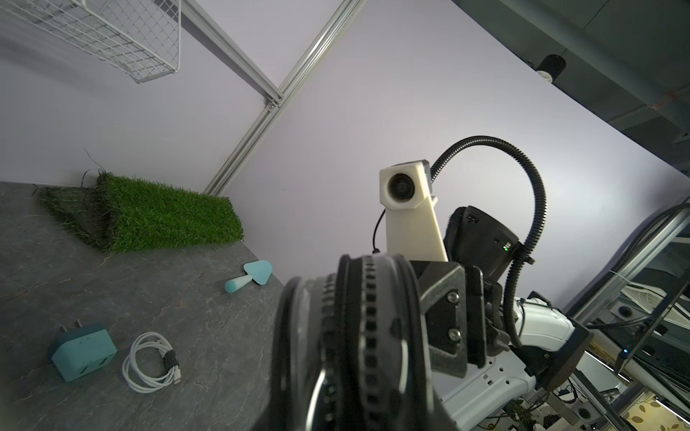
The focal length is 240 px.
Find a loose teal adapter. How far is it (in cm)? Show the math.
Pixel: (82, 350)
Opposite edges: (70, 329), (92, 371)
Apparent size = sqrt((92 - 70)^2 + (371 - 329)^2) = 47 px
Real size ≈ 5.1 cm
Depth = focal length * real size / apparent size = 240 * 5.1 / 47 = 26.0 cm
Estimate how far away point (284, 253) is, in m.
0.787
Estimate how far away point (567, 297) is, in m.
0.668
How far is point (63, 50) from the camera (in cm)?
36.6
